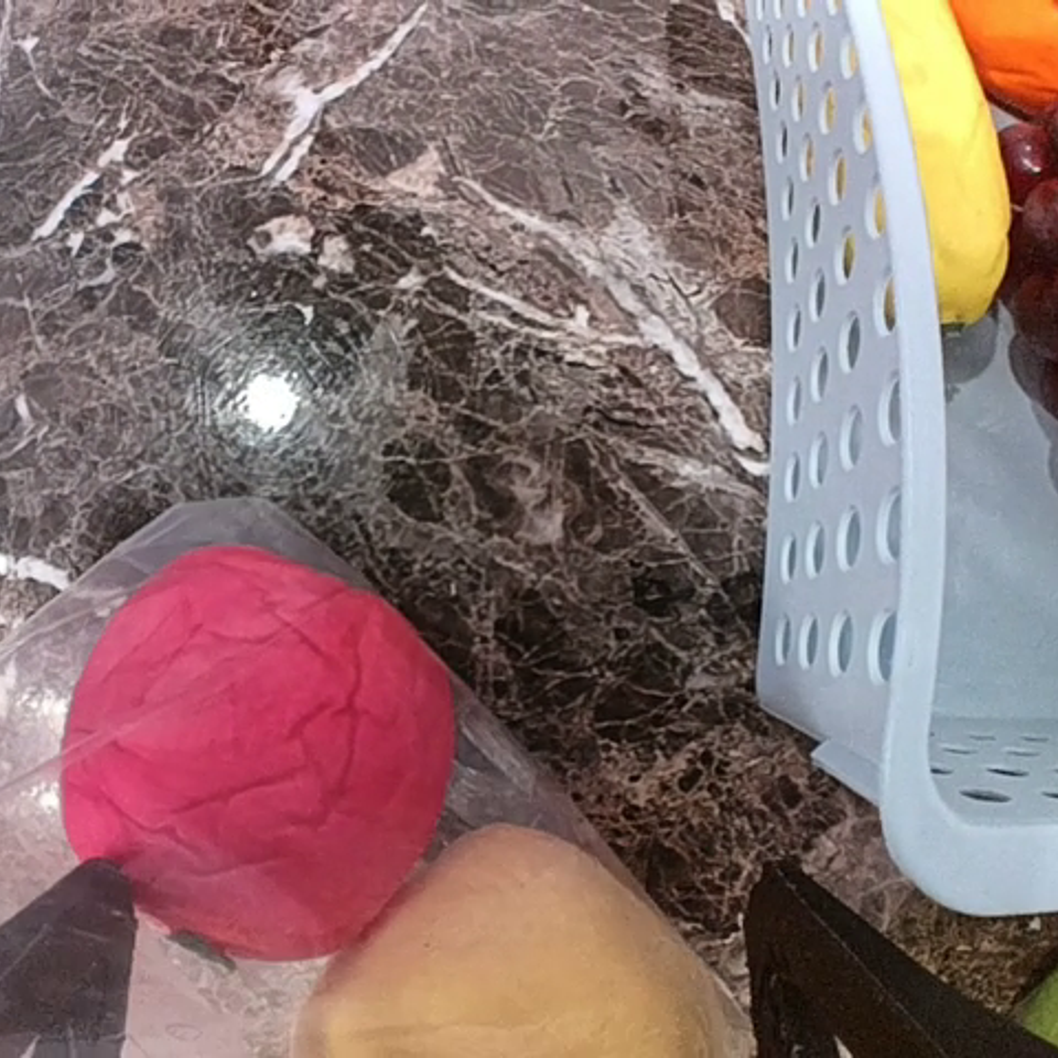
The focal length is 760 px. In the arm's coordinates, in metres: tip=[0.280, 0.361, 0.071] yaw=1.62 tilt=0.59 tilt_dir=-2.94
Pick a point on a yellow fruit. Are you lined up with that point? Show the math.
Yellow fruit: pixel (514, 953)
Where the gripper would land: (448, 890)
Offset right in the image ≈ 0.010 m
Offset up in the image ≈ -0.007 m
Image right, in the arm's axes = (cos(yaw), sin(yaw)) = (cos(1.62), sin(1.62)) = (-0.049, 0.999)
Image up, in the arm's axes = (-sin(yaw), cos(yaw)) = (-0.999, -0.049)
Move = offset right · image right + offset up · image up = 0.010 · (-0.049, 0.999) + (-0.007) · (-0.999, -0.049) = (0.007, 0.010) m
Target = tip + move = (0.280, 0.361) + (0.007, 0.010) = (0.287, 0.371) m
Length of the move = √(0.007² + 0.010²) = 0.012 m
Lined up (within 0.02 m)? 0.012 < 0.02, so yes
